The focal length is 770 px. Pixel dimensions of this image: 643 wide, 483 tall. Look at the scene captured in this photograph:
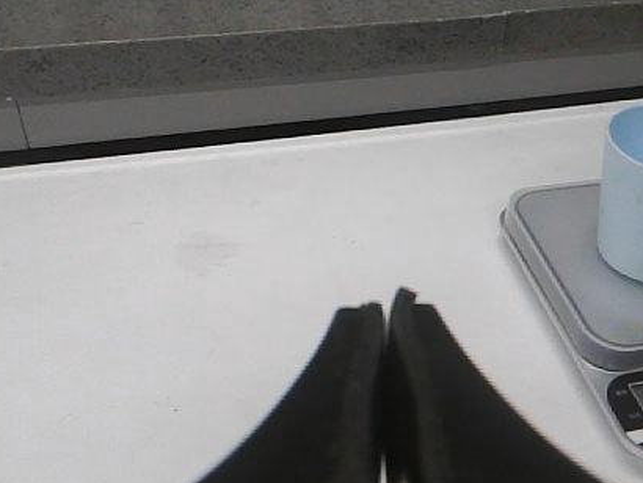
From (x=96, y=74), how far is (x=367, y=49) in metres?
0.200

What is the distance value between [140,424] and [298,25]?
307 millimetres

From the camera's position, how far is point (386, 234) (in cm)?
53.1

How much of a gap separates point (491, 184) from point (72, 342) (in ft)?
1.012

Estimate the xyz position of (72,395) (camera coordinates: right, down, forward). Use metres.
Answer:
(-0.131, 0.081, 0.433)

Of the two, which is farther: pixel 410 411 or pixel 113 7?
pixel 113 7

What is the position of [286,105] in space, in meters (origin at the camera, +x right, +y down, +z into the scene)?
(-0.029, -0.110, 0.623)

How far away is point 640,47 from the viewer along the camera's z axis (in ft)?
2.110

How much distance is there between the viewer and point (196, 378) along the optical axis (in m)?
0.438

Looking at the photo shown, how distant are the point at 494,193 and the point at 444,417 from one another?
49.6 centimetres

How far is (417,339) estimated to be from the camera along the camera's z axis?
0.108 m

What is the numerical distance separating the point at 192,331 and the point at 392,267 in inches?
5.24

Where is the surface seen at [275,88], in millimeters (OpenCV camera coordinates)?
(-37, -122, 610)

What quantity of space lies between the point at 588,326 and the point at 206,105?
345mm

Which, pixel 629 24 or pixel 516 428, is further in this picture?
pixel 629 24

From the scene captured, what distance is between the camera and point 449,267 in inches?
19.84

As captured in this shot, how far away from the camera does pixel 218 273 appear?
1.656ft

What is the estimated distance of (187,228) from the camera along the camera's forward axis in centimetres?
54.2

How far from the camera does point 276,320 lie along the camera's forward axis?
47.1 cm

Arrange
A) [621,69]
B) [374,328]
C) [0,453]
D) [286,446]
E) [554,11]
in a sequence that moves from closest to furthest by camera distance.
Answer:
[286,446] < [374,328] < [0,453] < [554,11] < [621,69]

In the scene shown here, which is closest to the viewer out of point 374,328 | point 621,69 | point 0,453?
point 374,328

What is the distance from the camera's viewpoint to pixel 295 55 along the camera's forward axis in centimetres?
58.0
